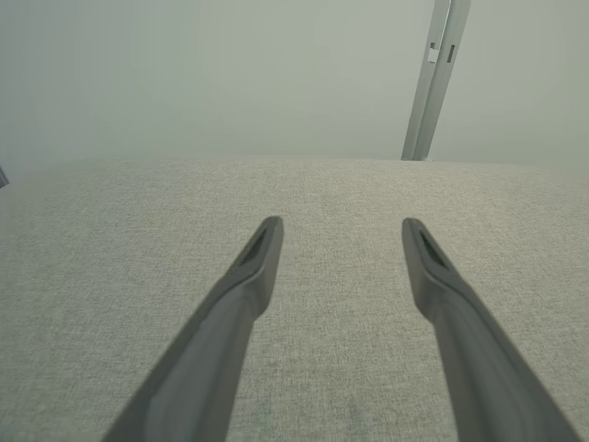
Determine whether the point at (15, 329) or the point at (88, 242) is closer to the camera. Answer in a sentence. The point at (15, 329) is closer.
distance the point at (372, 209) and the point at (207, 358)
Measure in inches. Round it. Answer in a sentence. It comes to 10 inches.
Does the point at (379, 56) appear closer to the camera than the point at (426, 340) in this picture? no
